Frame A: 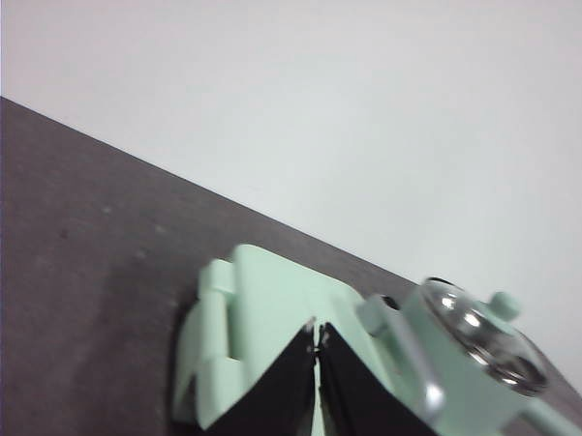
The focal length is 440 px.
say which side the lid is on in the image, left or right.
right
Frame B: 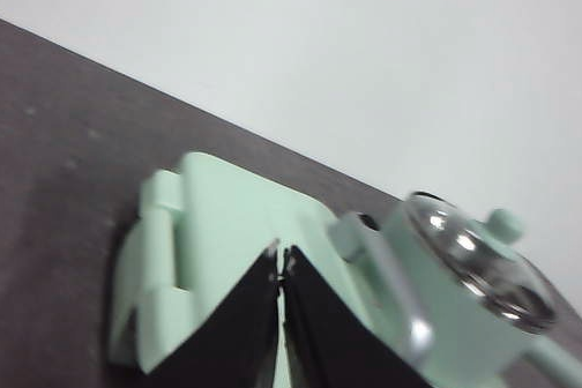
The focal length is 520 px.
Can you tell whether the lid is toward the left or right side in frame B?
right
